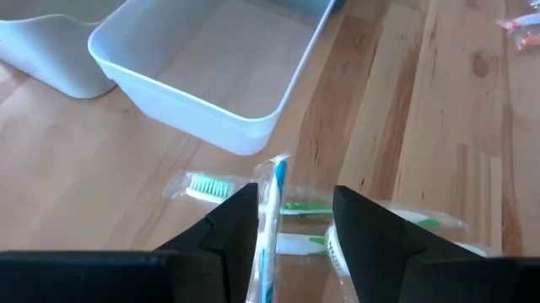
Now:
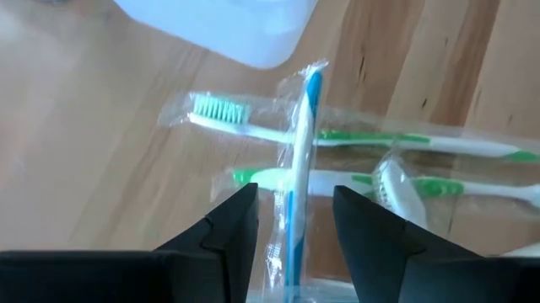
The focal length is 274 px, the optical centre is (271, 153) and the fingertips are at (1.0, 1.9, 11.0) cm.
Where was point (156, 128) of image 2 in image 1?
[158, 199]
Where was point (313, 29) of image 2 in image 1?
[280, 128]
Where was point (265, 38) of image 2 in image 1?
[245, 139]
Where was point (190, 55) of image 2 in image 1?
[187, 143]
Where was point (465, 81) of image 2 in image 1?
[390, 166]
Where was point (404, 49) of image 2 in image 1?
[346, 143]
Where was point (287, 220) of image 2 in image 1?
[260, 271]
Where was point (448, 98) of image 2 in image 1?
[379, 179]
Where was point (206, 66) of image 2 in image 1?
[199, 152]
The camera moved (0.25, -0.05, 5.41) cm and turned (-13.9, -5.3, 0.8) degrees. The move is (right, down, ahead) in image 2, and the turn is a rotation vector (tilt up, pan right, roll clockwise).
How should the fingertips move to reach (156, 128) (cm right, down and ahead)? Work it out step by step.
Match in image 1: (158, 199)
Lens distortion: small
Without the rotation = (158, 199) rotated by (13.9, 5.3, -0.8) degrees = (188, 133)
Shift in x = 188 - 156 = 32 px
Pixels from centre = 188 - 271 = -83 px
Depth = (focal length * move right - pixels from centre * move ahead) / shift = (274 * 0.25 - (-83) * 5.41) / 32 = (68.5 - (-449.03)) / 32 = 517.53 / 32 = 16.2 cm
Right of the camera = (x - centre x) * depth / focal length = (156 - 271) * 16.2 / 274 = -6.8 cm
Down from the camera = (y - centre y) * depth / focal length = (128 - 153) * 16.2 / 274 = -1.5 cm
From the fingertips = (right, down, depth) - fingertips = (-6.8, -1.5, 16.2) - (1.0, 1.9, 11.0) = (-7.8, -3.4, 5.2) cm
Between the fingers? no
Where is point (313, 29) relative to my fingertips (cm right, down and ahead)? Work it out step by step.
Match in image 1: (280, 128)
Lens distortion: small
Without the rotation = (280, 128) rotated by (13.9, 5.3, -0.8) degrees = (306, 57)
Shift in y = 57 - 29 = 28 px
Pixels from centre = 57 - 153 = -96 px
Depth = (focal length * move down - pixels from centre * move ahead) / shift = (274 * (-0.05) - (-96) * 5.41) / 28 = (-13.7 - (-519.36)) / 28 = 505.66 / 28 = 18.1 cm
Right of the camera ≈ 2.8 cm
Down from the camera ≈ -8.3 cm
From the fingertips = (right, down, depth) - fingertips = (2.8, -8.3, 18.1) - (1.0, 1.9, 11.0) = (1.8, -10.2, 7.1) cm
Between the fingers? no
